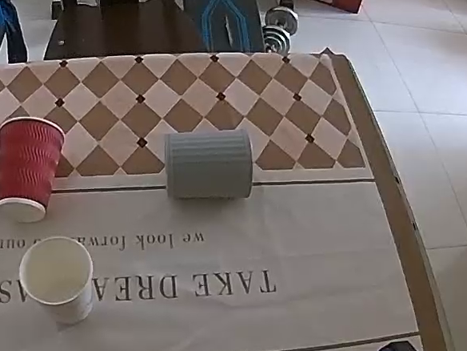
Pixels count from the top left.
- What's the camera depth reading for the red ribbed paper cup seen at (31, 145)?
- That's 58.5 centimeters.
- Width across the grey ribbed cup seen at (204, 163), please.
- Roughly 10.1 centimeters.
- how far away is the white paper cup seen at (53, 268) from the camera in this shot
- The white paper cup seen at (53, 268) sits about 50.3 centimeters away.
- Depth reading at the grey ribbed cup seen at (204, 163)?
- 57.6 centimeters from the camera.
